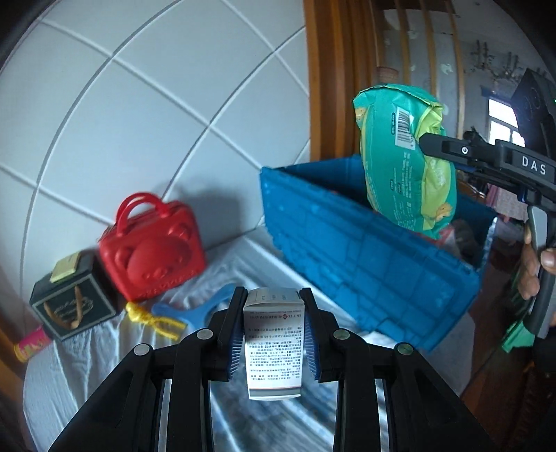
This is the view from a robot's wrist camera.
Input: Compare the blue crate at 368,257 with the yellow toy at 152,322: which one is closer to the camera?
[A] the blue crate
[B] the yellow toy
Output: [A]
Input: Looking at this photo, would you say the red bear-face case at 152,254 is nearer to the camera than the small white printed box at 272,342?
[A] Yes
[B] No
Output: [B]
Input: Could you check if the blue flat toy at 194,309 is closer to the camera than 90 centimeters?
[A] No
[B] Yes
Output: [B]
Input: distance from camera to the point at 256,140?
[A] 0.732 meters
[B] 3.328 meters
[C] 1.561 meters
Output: [A]
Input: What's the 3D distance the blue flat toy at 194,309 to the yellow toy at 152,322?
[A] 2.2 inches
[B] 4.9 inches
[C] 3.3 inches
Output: [B]
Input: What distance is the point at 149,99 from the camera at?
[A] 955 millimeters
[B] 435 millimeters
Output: [B]
